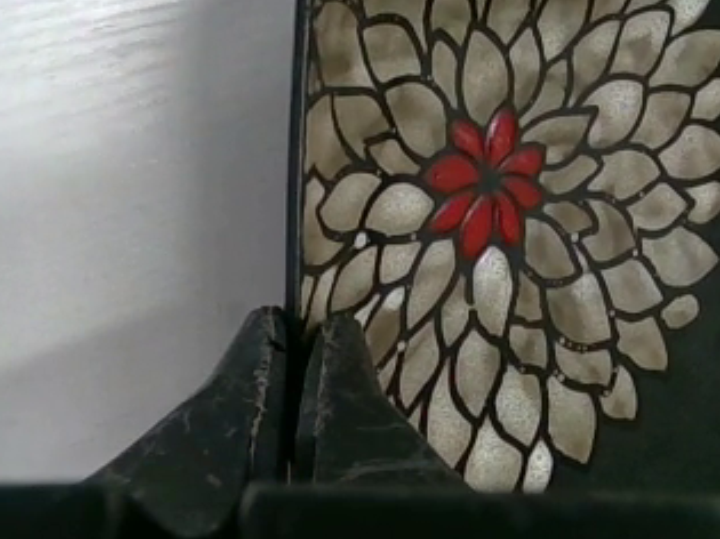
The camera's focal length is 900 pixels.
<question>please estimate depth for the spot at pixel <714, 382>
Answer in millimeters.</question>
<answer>Looks like 216 mm.</answer>
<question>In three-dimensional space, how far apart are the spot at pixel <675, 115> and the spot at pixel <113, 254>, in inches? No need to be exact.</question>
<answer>My estimate is 5 in.</answer>
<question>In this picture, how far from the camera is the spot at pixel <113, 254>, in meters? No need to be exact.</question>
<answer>It's about 0.19 m away.</answer>
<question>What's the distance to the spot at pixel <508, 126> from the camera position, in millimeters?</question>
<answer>Looks like 177 mm.</answer>
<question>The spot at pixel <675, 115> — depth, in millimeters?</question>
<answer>About 196 mm.</answer>
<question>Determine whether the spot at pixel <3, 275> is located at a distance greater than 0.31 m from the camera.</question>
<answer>No.</answer>
